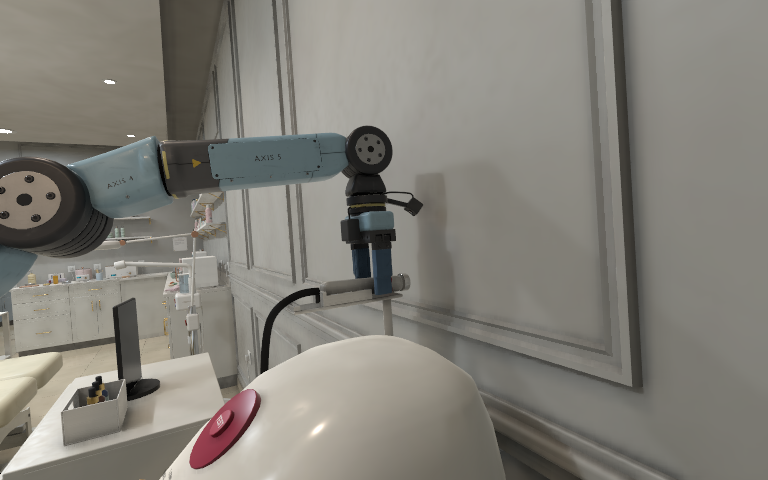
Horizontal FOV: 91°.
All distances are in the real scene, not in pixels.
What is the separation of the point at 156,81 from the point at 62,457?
11.181 feet

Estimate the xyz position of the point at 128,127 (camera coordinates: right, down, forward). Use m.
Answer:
(-3.049, -1.342, 4.474)

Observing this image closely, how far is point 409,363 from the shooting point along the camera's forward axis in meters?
0.421

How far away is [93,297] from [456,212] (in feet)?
19.572

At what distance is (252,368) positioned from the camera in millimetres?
2586

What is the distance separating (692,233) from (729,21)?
0.177 m

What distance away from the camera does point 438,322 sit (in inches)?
26.09

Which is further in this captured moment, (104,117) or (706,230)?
(104,117)

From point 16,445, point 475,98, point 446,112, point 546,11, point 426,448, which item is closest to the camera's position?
point 426,448

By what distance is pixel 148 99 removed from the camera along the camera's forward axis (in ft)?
12.065

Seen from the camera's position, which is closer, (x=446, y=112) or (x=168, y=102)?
(x=446, y=112)

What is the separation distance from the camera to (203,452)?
0.384 meters

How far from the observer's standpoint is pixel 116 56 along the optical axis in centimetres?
282.4

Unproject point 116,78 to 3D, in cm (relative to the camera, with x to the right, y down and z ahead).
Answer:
(-227.2, -137.1, 318.4)

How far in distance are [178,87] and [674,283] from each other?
463.8cm

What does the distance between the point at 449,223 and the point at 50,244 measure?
547mm

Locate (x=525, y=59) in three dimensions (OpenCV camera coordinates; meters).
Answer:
(0.182, -0.233, 0.483)

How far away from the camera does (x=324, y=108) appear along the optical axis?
1.099 metres

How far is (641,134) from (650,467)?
0.337m

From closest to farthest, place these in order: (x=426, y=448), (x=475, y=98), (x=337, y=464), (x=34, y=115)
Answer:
(x=337, y=464) → (x=426, y=448) → (x=475, y=98) → (x=34, y=115)

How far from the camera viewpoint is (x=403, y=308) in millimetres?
777

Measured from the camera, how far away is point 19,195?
441 millimetres

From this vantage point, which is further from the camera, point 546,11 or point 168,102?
point 168,102
